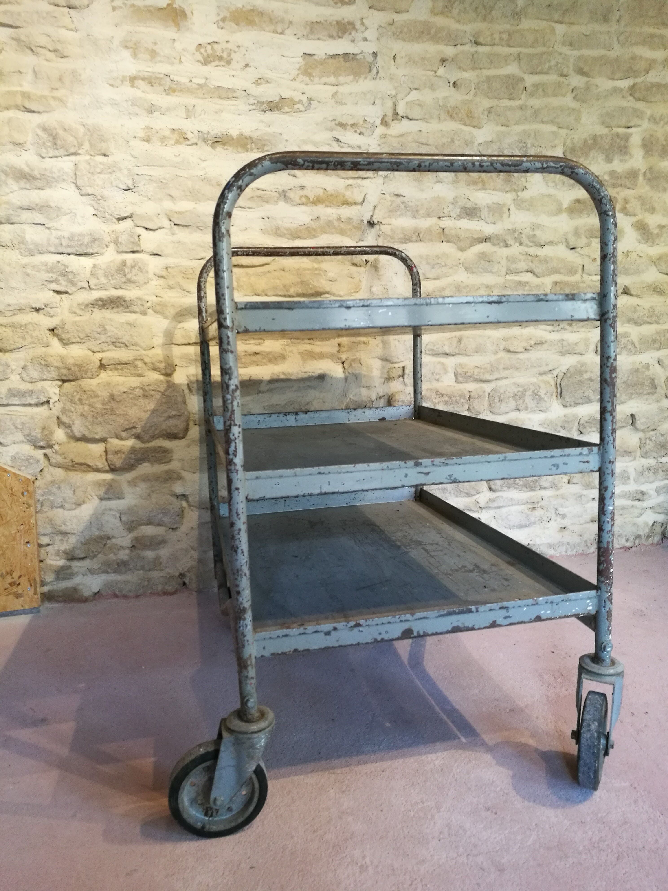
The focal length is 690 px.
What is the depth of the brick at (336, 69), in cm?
203.6
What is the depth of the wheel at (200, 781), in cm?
103.5
